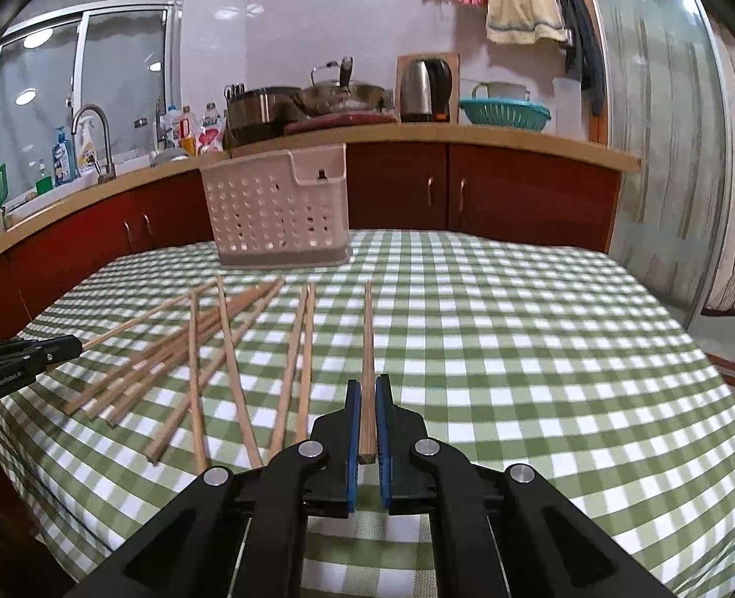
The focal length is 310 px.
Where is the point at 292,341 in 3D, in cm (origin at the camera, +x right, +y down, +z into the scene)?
(-5.8, 3.3, 23.2)

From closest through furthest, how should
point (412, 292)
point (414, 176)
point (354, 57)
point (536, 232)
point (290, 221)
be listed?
point (412, 292)
point (290, 221)
point (536, 232)
point (414, 176)
point (354, 57)

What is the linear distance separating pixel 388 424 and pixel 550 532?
56 mm

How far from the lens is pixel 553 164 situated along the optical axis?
1.558ft

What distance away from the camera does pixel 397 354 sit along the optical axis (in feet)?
0.723

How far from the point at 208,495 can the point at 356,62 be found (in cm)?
148.3

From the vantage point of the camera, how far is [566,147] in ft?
1.424

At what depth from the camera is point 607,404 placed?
152 millimetres

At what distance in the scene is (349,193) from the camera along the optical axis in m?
0.742

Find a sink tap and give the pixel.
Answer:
[108, 143]

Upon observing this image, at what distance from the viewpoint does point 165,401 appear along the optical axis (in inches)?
6.93

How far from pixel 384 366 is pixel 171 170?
2.888ft

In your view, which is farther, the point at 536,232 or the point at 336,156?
the point at 536,232

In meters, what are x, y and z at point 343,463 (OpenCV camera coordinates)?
(-0.006, 0.042, 0.069)

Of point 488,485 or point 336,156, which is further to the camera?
point 336,156

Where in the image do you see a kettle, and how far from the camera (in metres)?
(426, 90), 0.701 metres

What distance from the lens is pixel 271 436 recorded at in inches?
6.16

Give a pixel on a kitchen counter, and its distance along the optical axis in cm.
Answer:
(464,134), 53.0 cm

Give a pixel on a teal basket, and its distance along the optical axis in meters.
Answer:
(506, 114), 0.690 meters

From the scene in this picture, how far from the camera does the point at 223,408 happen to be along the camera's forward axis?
0.572ft

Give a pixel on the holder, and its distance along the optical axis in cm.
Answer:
(277,212), 34.2 cm

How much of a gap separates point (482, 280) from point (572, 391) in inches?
6.81
